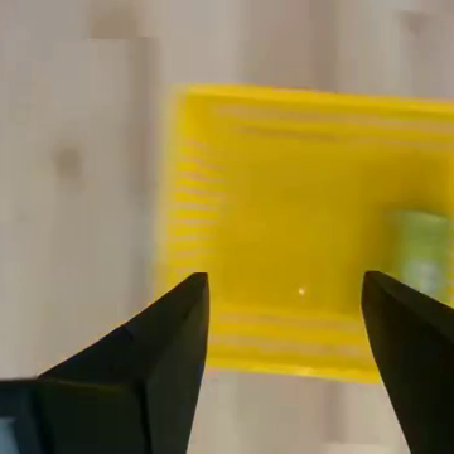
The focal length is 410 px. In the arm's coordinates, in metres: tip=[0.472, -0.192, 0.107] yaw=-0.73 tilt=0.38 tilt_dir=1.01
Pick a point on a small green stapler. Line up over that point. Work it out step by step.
Small green stapler: at (423, 254)
Spot straight below the gripper: (290, 263)
Offset right in the image: about 0.063 m
Offset up in the image: about 0.006 m
Image right, in the arm's axes = (cos(yaw), sin(yaw)) = (cos(-0.73), sin(-0.73)) = (0.745, -0.667)
Image up, in the arm's axes = (-sin(yaw), cos(yaw)) = (0.667, 0.745)
Move = offset right * image right + offset up * image up = 0.063 * (0.745, -0.667) + 0.006 * (0.667, 0.745) = (0.051, -0.038) m
New position = tip + move = (0.472, -0.192) + (0.051, -0.038) = (0.523, -0.230) m
Distance to move = sqrt(0.051^2 + (-0.038)^2) = 0.064 m
Lined up before the move (within 0.02 m)? 0.064 >= 0.02, so no
